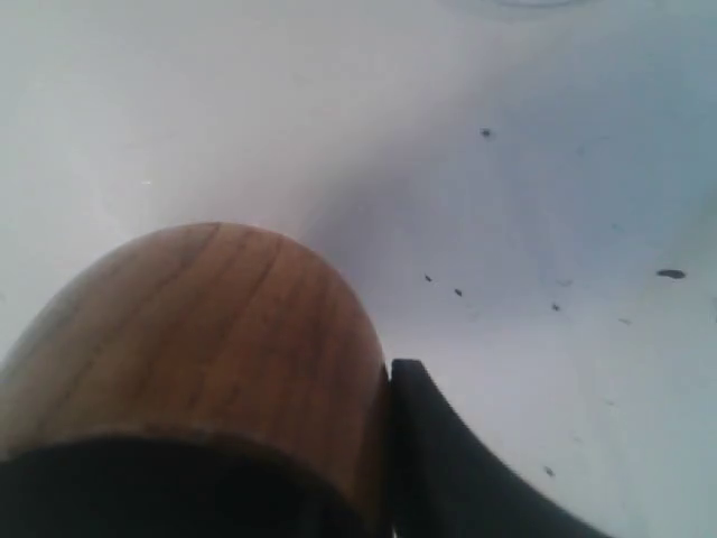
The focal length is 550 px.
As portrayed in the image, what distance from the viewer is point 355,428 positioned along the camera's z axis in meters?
0.09

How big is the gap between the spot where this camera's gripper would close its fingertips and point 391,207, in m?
0.06

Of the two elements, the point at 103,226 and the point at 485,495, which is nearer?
the point at 485,495

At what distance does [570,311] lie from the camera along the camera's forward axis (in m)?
0.18

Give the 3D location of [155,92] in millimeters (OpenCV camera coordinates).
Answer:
(-55, -41, 151)

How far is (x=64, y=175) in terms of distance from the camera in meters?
0.16

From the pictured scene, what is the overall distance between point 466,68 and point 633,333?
101 mm

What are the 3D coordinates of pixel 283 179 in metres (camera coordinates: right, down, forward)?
(-0.021, -0.019, 0.159)

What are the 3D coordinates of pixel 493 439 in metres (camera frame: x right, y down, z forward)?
(0.046, 0.066, 0.188)

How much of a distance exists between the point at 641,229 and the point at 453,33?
83mm

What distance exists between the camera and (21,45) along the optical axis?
14.6 centimetres

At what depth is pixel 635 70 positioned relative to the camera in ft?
0.52

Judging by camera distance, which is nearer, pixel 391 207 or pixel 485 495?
pixel 485 495

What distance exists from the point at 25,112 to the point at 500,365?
0.520 feet

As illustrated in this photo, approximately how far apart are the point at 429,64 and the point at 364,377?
0.301 ft

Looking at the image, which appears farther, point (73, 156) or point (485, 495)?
point (73, 156)

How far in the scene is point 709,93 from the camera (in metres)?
0.16

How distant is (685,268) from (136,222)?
0.17 metres

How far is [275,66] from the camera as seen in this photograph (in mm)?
151

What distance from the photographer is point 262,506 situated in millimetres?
66

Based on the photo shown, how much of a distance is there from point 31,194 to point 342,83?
92mm

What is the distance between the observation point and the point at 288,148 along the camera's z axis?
157 millimetres

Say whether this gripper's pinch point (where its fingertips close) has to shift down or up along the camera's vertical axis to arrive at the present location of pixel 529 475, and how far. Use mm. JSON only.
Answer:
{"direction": "down", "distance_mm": 49}

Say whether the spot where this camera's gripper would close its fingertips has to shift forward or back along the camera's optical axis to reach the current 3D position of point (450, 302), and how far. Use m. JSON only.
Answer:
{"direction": "forward", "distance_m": 0.053}

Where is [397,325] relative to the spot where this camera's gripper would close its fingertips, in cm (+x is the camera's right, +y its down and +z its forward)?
(1.1, -0.6, 5.4)
